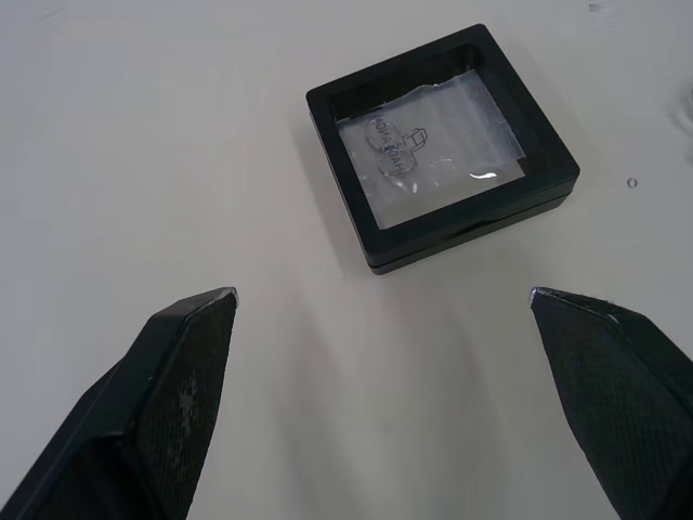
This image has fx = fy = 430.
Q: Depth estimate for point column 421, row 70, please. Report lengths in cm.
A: Around 15.1 centimetres.
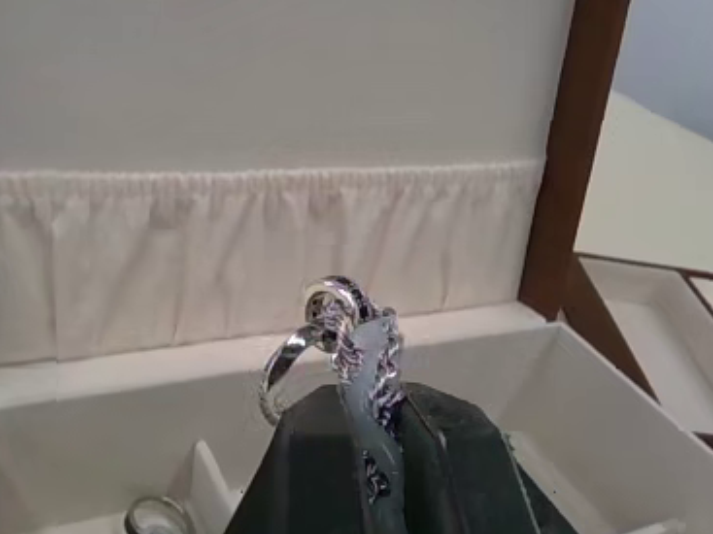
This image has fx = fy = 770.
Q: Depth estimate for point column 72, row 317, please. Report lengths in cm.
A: Around 22.9 centimetres.
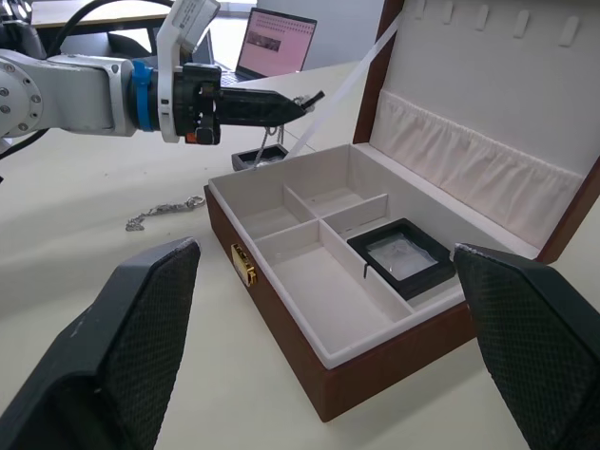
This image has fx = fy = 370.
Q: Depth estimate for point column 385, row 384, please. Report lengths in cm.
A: Around 23.5 centimetres.
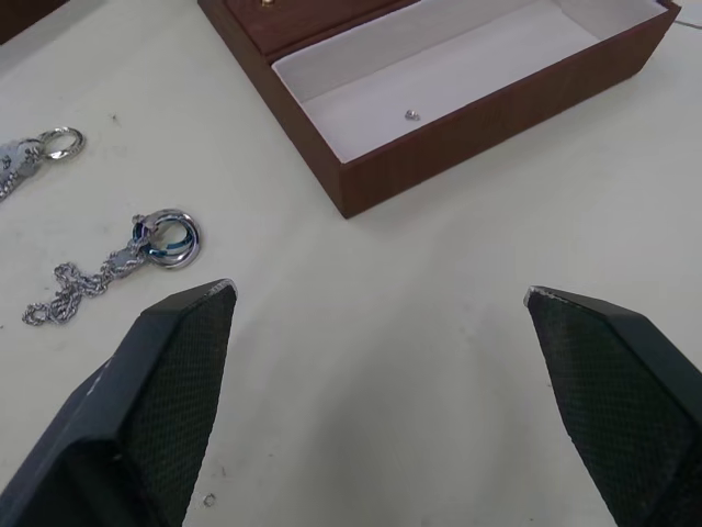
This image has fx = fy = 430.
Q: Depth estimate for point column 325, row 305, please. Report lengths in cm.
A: Around 14.2 centimetres.
